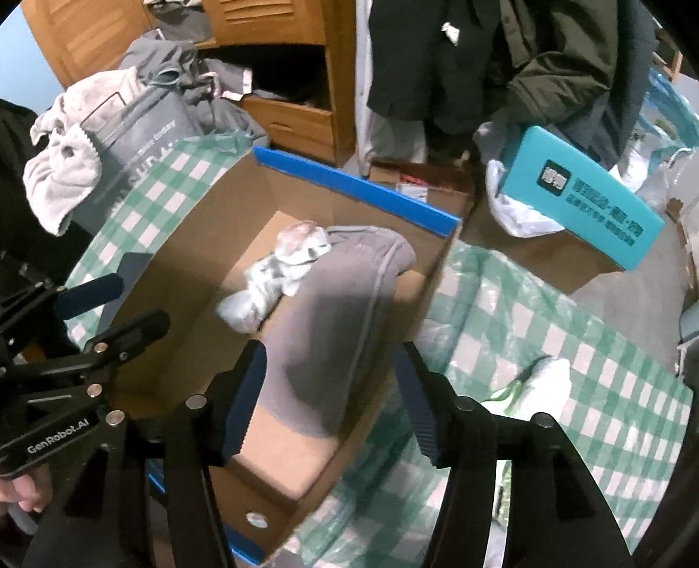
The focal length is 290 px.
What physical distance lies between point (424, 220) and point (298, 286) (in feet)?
0.463

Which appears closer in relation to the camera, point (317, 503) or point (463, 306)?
point (317, 503)

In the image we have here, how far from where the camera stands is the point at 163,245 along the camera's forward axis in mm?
221

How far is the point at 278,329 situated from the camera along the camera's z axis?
0.861ft

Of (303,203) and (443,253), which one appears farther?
(303,203)

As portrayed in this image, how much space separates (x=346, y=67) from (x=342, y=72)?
2.0cm

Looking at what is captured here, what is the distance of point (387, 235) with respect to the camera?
26.2 cm

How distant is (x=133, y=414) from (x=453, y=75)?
65.1 cm

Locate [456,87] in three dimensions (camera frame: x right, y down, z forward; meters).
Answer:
(0.191, -0.335, 0.383)

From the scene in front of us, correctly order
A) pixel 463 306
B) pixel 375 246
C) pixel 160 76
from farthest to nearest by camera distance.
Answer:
pixel 160 76 → pixel 463 306 → pixel 375 246

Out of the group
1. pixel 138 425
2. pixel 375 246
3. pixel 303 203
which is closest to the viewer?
pixel 138 425

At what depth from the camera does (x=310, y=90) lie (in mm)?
806

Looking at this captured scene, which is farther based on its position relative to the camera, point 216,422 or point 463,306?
point 463,306

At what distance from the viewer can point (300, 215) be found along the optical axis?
1.116ft

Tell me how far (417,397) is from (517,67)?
0.546 m

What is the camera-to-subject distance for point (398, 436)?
0.241 metres

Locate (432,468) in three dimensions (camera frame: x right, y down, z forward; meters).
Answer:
(0.084, 0.179, 0.229)

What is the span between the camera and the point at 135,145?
1.253 ft

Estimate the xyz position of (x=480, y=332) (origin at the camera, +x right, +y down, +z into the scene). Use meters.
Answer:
(0.138, 0.051, 0.277)

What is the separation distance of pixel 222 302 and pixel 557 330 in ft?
1.247

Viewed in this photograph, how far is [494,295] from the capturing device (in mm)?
289

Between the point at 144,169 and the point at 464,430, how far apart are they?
0.620 meters

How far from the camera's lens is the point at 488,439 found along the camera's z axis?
2.41 inches
